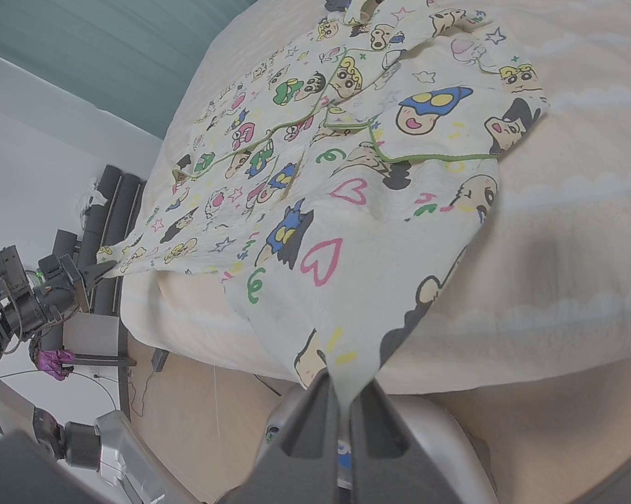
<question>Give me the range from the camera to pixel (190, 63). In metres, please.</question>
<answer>about 1.319 metres</answer>
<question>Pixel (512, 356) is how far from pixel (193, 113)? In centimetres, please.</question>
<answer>about 81.3 centimetres</answer>
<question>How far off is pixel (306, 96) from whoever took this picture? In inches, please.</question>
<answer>about 10.3 inches</answer>
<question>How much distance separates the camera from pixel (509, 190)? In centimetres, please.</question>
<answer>about 12.3 centimetres</answer>
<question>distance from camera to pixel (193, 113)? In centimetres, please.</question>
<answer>about 58.2 centimetres</answer>
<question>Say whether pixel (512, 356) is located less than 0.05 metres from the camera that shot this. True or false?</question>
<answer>false</answer>
